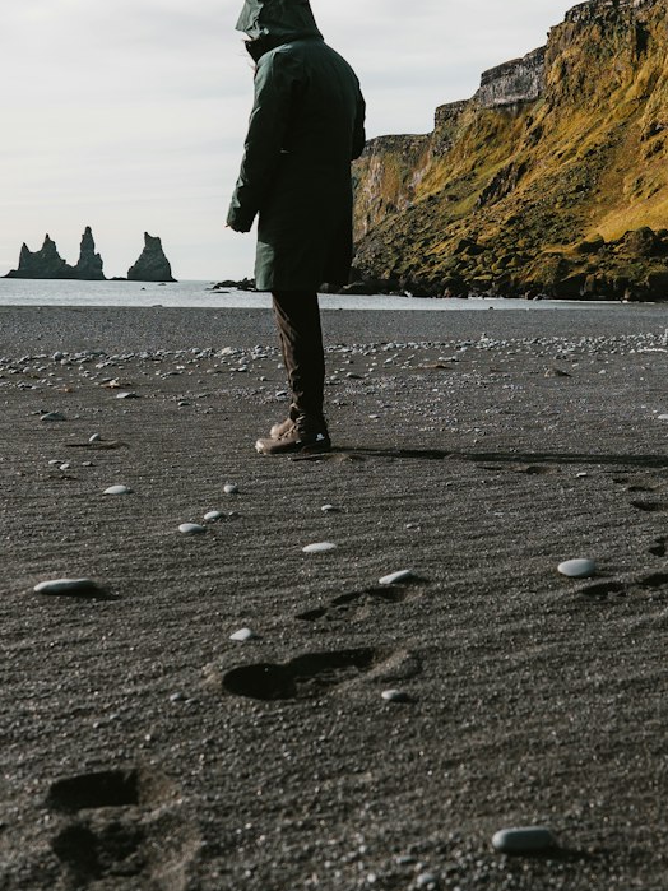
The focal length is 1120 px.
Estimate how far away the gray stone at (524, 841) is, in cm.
207.0
